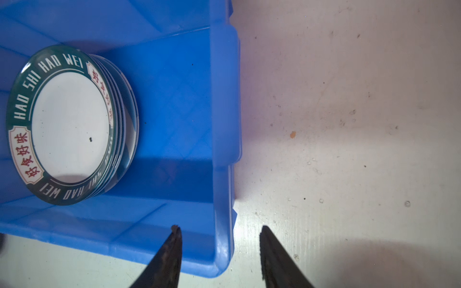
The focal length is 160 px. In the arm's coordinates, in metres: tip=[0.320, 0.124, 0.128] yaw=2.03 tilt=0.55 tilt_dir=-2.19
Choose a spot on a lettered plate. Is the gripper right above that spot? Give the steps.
Lettered plate: at (69, 125)
Spot straight below the gripper: (227, 219)
Offset right in the image ≈ -0.247 m
Offset up in the image ≈ 0.076 m
Image right, in the arm's axes = (cos(yaw), sin(yaw)) = (cos(2.03), sin(2.03)) = (-0.443, 0.896)
Image up, in the arm's axes = (-sin(yaw), cos(yaw)) = (-0.896, -0.443)
Move = offset right · image right + offset up · image up = -0.247 · (-0.443, 0.896) + 0.076 · (-0.896, -0.443) = (0.041, -0.255) m
Goal = tip + move = (0.320, 0.124) + (0.041, -0.255) = (0.361, -0.131) m
Length of the move = √(0.041² + (-0.255)²) = 0.258 m
Lined up (within 0.02 m)? 0.258 ≥ 0.02, so no
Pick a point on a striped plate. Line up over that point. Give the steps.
Striped plate: at (128, 112)
Spot straight below the gripper: (227, 219)
Offset right in the image ≈ -0.148 m
Offset up in the image ≈ 0.089 m
Image right, in the arm's axes = (cos(yaw), sin(yaw)) = (cos(2.03), sin(2.03)) = (-0.443, 0.896)
Image up, in the arm's axes = (-sin(yaw), cos(yaw)) = (-0.896, -0.443)
Move = offset right · image right + offset up · image up = -0.148 · (-0.443, 0.896) + 0.089 · (-0.896, -0.443) = (-0.014, -0.172) m
Goal = tip + move = (0.320, 0.124) + (-0.014, -0.172) = (0.306, -0.048) m
Length of the move = √((-0.014)² + (-0.172)²) = 0.173 m
Lined up before the move (within 0.02 m)? 0.173 ≥ 0.02, so no
